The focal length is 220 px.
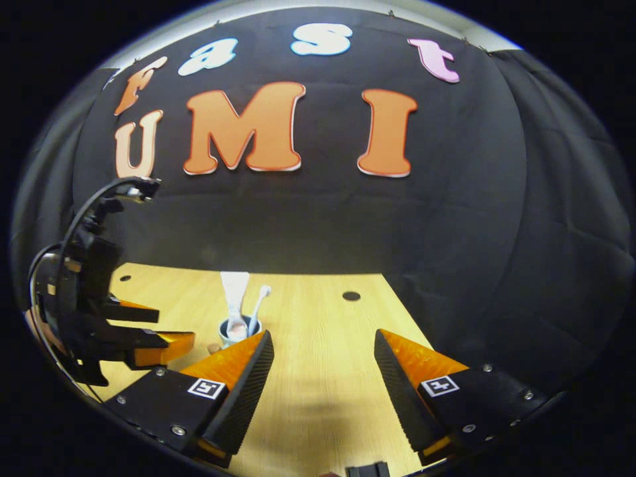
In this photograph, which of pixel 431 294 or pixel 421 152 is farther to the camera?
pixel 431 294

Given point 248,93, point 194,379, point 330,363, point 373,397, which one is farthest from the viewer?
point 248,93

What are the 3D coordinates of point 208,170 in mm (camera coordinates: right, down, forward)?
(-323, -229, 539)

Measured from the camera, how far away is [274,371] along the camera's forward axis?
1.038 ft

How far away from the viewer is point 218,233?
634mm

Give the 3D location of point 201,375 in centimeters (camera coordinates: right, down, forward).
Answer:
(-6.0, 7.9, 7.4)

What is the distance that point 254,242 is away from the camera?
64.8 centimetres

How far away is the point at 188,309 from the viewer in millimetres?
479

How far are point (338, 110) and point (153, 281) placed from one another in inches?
34.08

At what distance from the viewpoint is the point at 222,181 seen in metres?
0.558

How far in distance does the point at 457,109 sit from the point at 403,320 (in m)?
0.715

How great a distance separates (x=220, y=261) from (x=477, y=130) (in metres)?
1.002

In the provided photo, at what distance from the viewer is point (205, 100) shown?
434mm

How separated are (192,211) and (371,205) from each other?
0.558 metres

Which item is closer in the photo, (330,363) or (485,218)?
(330,363)

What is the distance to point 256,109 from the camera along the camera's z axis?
460mm

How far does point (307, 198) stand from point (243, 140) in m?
0.261

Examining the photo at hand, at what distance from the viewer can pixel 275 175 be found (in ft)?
1.804

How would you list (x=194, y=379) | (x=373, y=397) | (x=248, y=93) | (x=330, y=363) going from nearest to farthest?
(x=194, y=379) < (x=373, y=397) < (x=330, y=363) < (x=248, y=93)

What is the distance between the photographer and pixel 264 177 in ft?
1.812

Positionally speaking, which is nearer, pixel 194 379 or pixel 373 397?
pixel 194 379

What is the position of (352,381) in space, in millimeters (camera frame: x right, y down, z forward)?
(60, 287, 293)

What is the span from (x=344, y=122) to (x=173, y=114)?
540 millimetres
